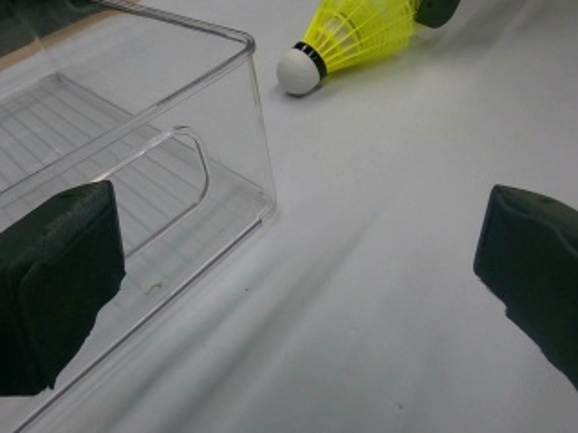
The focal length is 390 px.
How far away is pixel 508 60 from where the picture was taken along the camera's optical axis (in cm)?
24.9

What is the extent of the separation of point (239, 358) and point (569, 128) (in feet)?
0.64

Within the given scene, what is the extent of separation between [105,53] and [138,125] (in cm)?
14.6

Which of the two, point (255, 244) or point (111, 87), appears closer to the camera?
point (255, 244)

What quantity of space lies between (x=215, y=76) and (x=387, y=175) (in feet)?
0.35

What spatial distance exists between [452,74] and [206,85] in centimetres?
18.8

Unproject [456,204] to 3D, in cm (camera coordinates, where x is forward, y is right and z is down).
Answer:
(17.5, 7.3, -0.5)

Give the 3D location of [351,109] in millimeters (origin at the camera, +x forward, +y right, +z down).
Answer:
(234, 37, -64)

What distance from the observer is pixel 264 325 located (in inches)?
5.75

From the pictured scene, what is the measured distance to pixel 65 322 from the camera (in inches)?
2.73

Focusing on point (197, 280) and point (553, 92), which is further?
point (553, 92)

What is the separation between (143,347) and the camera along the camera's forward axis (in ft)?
0.47

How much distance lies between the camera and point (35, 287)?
6.2cm

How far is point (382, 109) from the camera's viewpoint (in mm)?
230

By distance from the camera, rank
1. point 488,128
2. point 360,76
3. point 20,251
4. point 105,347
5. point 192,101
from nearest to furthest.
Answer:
point 20,251 → point 192,101 → point 105,347 → point 488,128 → point 360,76

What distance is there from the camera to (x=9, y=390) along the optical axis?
0.205 ft

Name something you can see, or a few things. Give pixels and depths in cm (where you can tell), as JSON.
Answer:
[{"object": "clear box", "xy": [242, 136]}, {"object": "shuttlecock", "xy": [351, 35], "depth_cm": 23.7}]

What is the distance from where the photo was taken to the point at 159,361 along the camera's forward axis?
0.14 metres
